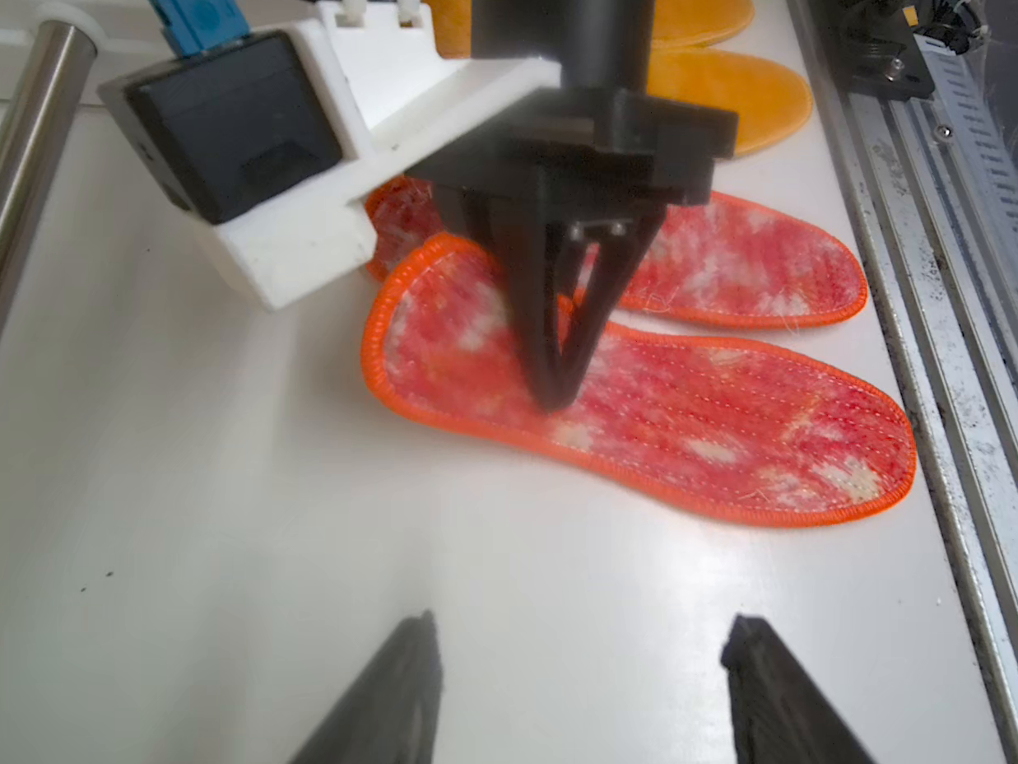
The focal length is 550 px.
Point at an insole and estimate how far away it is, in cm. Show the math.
Location: (728, 426)
Endpoints: (614, 479), (663, 335)
Size in the image = sqrt((663 - 614)^2 + (479 - 335)^2) = 152 px
Actual size ≈ 6.3 cm
Distance from the camera = focal length * actual size / size in the image = 550 * 6.3 / 152 = 22.8 cm
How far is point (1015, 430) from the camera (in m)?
0.268
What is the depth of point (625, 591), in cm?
19.8
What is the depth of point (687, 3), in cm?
35.1
